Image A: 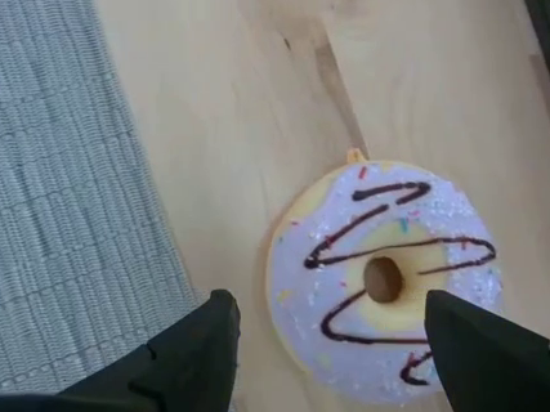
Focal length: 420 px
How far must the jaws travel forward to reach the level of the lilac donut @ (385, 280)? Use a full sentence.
The axial distance from the jaws to the lilac donut @ (385, 280) is 4.6 centimetres.
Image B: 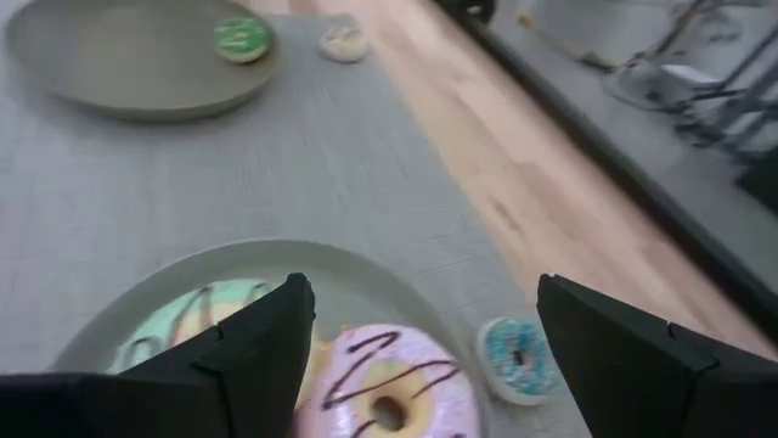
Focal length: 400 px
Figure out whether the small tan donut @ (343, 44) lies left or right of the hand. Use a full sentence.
With respect to the fingers, the small tan donut @ (343, 44) is located on the left.
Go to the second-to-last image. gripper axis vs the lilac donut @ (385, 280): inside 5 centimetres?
Yes.
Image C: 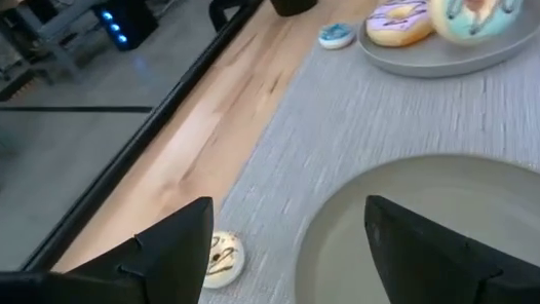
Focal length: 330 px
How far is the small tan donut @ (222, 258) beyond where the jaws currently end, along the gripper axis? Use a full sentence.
Only counting the approach direction, the small tan donut @ (222, 258) is forward of the fingertip plane by 13.3 centimetres.
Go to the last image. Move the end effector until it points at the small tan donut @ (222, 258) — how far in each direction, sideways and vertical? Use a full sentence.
Aligning the claw with the small tan donut @ (222, 258) in the gripper's frame takes 4.3 centimetres to the left and 11.8 centimetres down.
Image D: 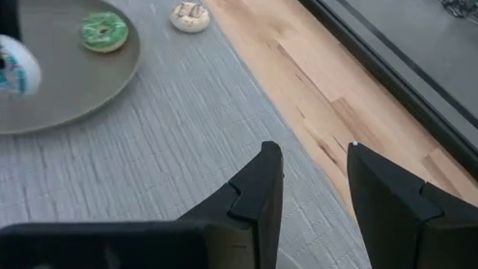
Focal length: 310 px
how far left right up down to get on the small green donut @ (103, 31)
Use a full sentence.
The alignment correction needed for the small green donut @ (103, 31) in the gripper frame is 21.1 centimetres to the left and 0.6 centimetres up.
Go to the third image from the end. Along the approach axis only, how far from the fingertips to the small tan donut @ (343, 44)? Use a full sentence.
The gripper's remaining advance to be level with the small tan donut @ (343, 44) is 34.2 centimetres.
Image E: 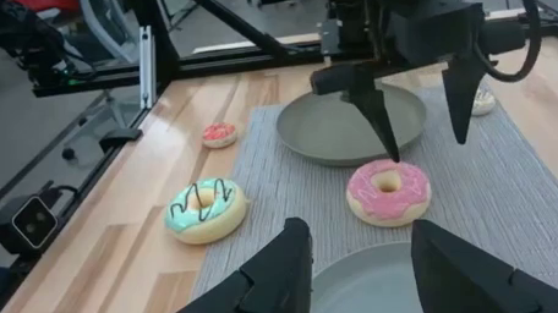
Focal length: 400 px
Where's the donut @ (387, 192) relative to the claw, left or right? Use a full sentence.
The lateral correction needed for the donut @ (387, 192) is to the right.
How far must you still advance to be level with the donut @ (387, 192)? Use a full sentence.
The donut @ (387, 192) lies ahead of the gripper tips, along the gripper axis, by 25.9 centimetres.
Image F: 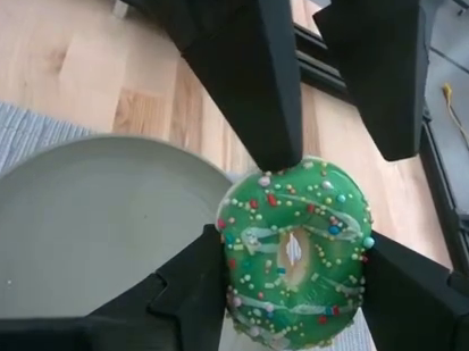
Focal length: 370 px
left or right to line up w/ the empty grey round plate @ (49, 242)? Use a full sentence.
With respect to the fingers, the empty grey round plate @ (49, 242) is located on the left.
